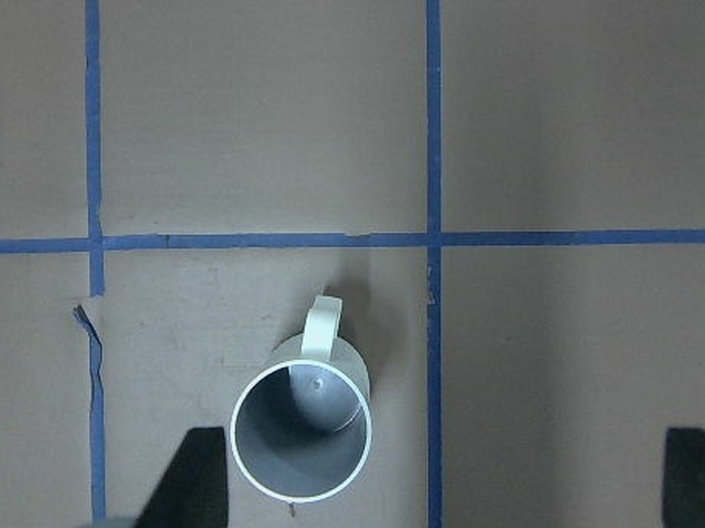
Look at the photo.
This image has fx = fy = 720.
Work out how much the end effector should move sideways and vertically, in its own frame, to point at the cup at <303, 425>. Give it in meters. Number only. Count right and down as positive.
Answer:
[-0.072, 0.149]
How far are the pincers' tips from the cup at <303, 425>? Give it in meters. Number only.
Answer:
0.372
